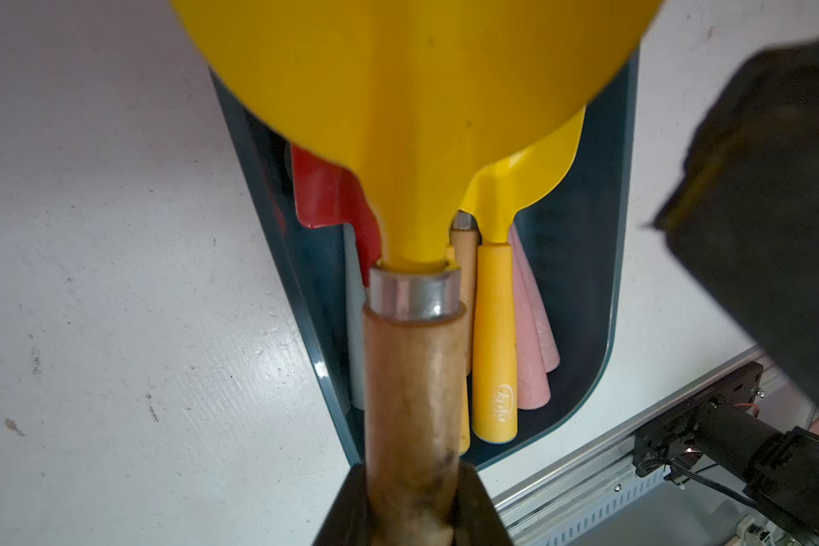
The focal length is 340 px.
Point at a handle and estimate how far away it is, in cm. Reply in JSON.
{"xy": [494, 320], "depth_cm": 17.1}
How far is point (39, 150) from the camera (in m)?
0.13
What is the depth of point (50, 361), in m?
0.16
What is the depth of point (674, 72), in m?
0.23
